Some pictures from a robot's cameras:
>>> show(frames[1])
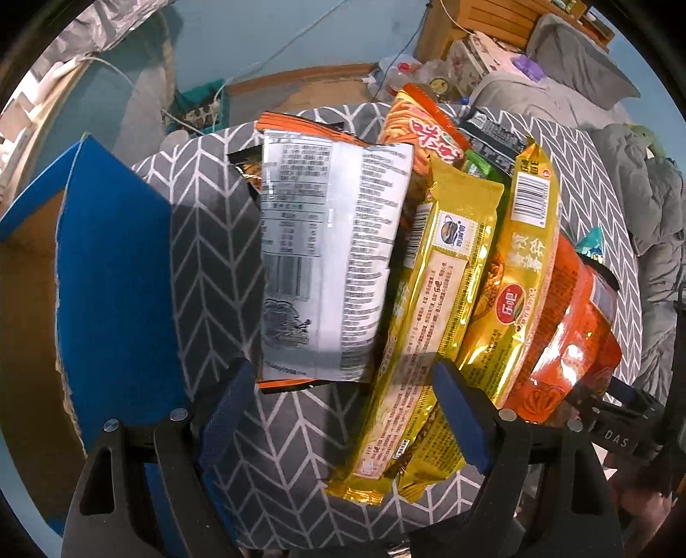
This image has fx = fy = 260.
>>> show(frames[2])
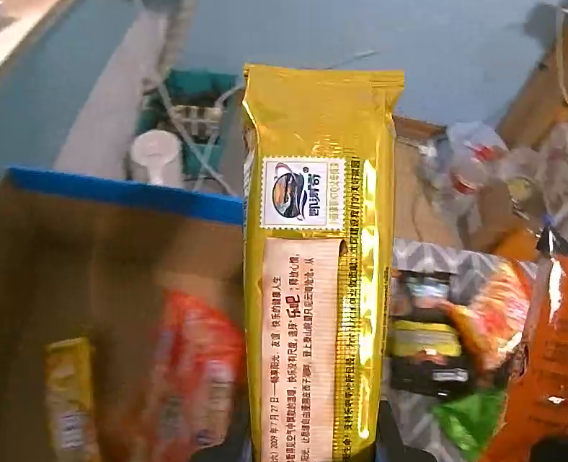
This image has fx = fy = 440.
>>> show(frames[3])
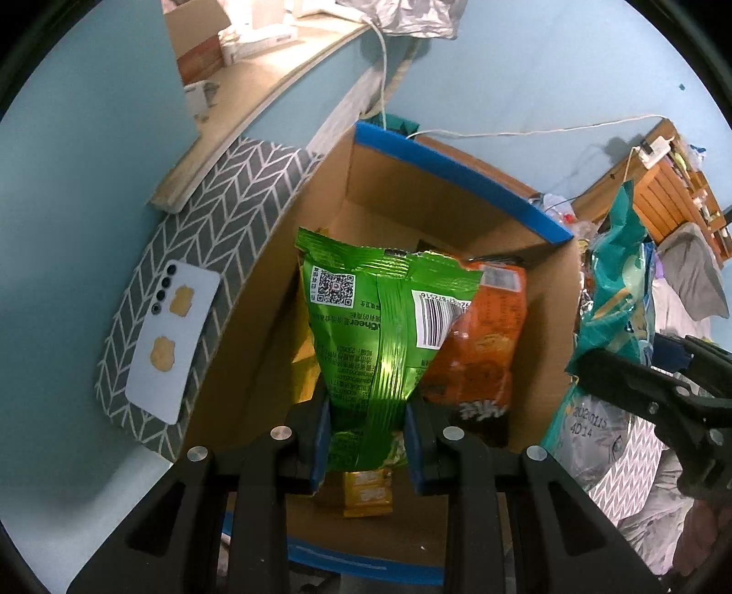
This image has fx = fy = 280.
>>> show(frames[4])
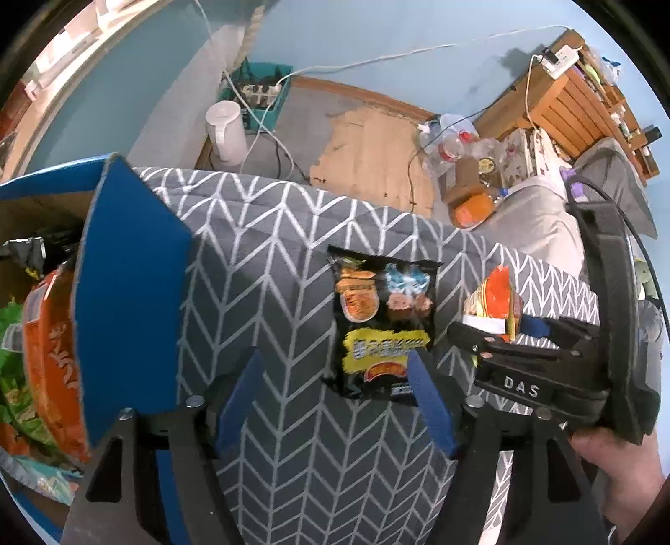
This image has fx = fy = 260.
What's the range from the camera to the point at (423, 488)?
17.4 cm

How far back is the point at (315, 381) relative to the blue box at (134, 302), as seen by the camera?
7.7 cm

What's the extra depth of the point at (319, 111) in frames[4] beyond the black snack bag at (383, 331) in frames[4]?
81.5 cm

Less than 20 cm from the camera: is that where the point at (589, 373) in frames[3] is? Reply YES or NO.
YES

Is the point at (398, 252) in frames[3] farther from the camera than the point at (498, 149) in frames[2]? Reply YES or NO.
NO

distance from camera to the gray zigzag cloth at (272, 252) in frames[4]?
17.9 cm

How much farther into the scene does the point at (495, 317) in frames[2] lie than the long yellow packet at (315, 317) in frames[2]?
23.1 cm

